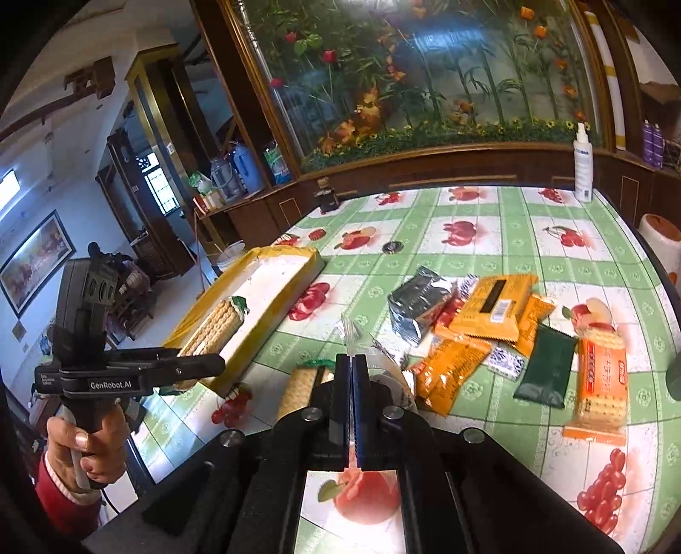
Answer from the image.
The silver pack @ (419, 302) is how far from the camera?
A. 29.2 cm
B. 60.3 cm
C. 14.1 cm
A. 29.2 cm
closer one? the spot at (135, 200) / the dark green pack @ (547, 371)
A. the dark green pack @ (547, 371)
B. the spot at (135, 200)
A. the dark green pack @ (547, 371)
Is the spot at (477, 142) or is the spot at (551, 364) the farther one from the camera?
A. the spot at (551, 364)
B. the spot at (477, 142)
B. the spot at (477, 142)
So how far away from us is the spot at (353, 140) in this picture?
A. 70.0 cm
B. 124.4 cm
B. 124.4 cm
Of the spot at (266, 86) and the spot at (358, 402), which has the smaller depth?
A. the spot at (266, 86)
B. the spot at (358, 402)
B. the spot at (358, 402)
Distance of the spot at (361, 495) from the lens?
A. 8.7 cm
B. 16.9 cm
B. 16.9 cm
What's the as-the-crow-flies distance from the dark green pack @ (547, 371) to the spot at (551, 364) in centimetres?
0.9 cm
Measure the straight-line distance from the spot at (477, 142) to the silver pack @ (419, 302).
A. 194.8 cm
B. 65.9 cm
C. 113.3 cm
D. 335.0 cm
C. 113.3 cm
